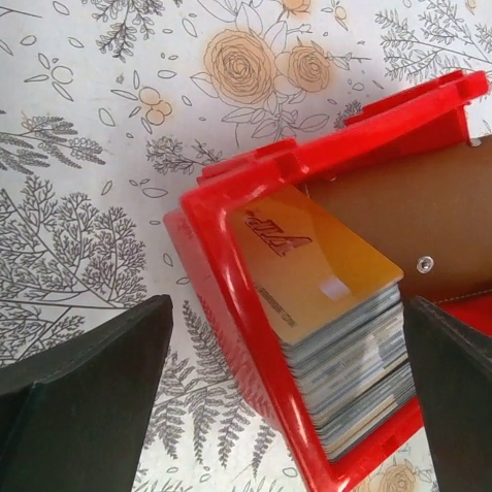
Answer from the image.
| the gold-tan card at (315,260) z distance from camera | 0.166 m. |
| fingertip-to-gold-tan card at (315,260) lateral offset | Right: 0.010 m. |
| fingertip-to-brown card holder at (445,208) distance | 0.109 m. |
